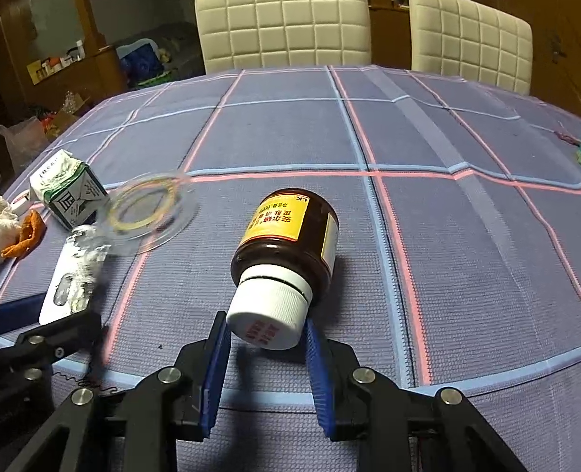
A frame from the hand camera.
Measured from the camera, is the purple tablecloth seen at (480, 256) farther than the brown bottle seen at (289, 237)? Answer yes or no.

Yes

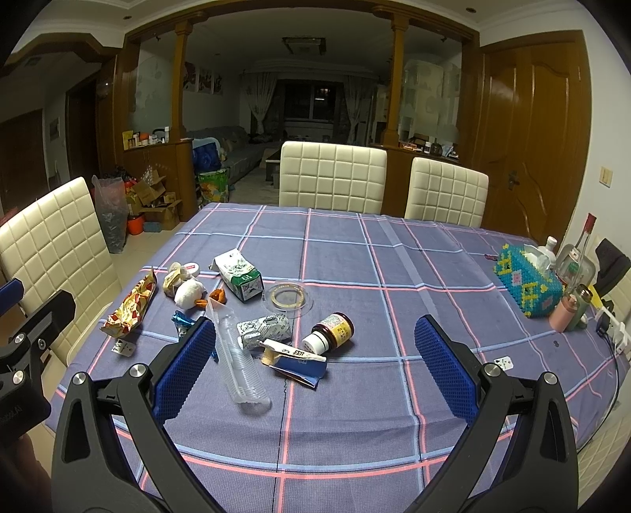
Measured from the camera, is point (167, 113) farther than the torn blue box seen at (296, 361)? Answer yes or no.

Yes

